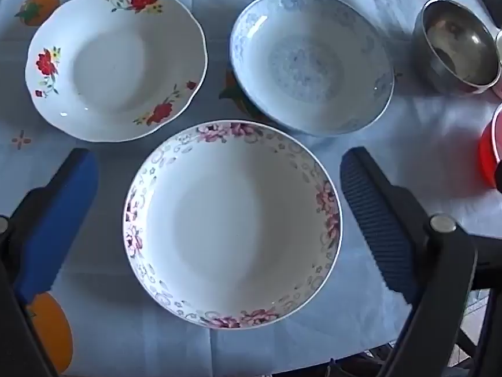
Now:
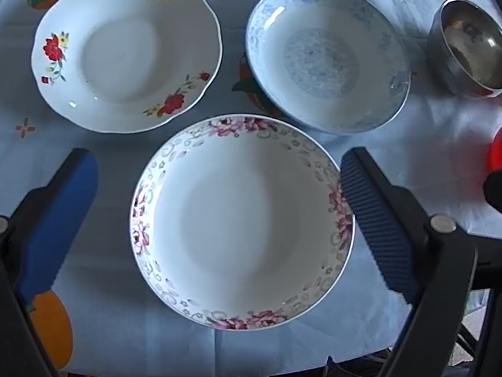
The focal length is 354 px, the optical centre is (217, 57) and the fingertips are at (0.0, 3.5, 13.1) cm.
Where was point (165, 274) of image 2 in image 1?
[158, 277]
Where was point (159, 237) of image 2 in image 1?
[152, 240]
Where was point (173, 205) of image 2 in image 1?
[164, 209]
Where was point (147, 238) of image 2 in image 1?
[140, 242]
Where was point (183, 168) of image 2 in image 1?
[173, 174]
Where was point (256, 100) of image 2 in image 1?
[242, 106]
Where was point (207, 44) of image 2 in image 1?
[193, 54]
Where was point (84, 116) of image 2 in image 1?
[77, 126]
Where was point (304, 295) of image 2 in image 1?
[296, 294]
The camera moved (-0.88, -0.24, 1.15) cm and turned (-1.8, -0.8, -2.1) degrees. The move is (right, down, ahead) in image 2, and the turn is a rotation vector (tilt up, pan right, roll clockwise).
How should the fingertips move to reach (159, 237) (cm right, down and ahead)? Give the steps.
Match in image 1: (152, 240)
Lens distortion: too large to triangulate
Depth by eye: about 24.6 cm
Right of the camera: about -4.4 cm
Down from the camera: about 13.9 cm
From the fingertips = (right, down, depth) - fingertips = (-4.4, 13.9, 24.6) - (0.0, 3.5, 13.1) = (-4.4, 10.4, 11.5) cm
Is that point where the fingertips would close? no
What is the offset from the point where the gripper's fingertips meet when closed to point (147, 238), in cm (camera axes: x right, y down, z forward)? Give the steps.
Match in image 1: (140, 242)
Lens distortion: too large to triangulate
Depth by eye: about 23.7 cm
Right of the camera: about -5.3 cm
Down from the camera: about 13.6 cm
From the fingertips = (right, down, depth) - fingertips = (-5.3, 13.6, 23.7) - (0.0, 3.5, 13.1) = (-5.3, 10.1, 10.6) cm
Is that point where the fingertips would close? no
